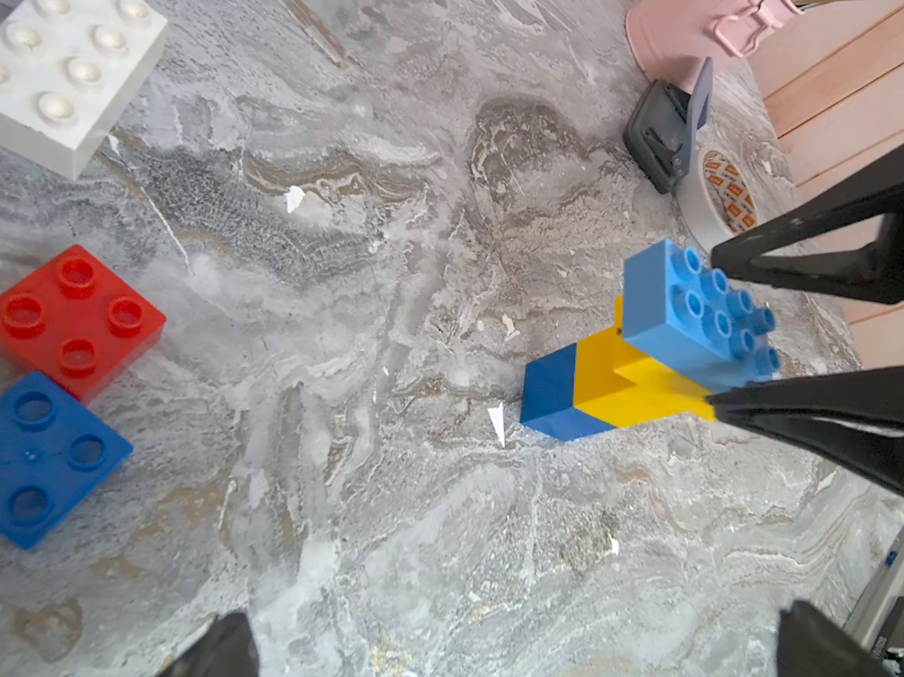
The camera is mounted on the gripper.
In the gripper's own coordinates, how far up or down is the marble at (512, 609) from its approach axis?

120 mm down

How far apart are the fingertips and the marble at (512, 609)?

About 152 mm

